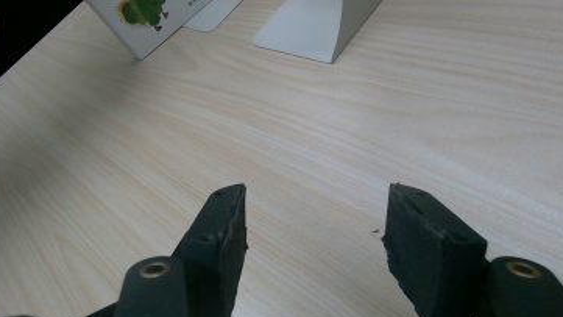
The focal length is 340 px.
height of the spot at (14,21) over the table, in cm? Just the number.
1.5
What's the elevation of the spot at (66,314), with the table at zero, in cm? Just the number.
0.0
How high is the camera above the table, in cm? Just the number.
16.5
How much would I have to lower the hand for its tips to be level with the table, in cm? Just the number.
6.7
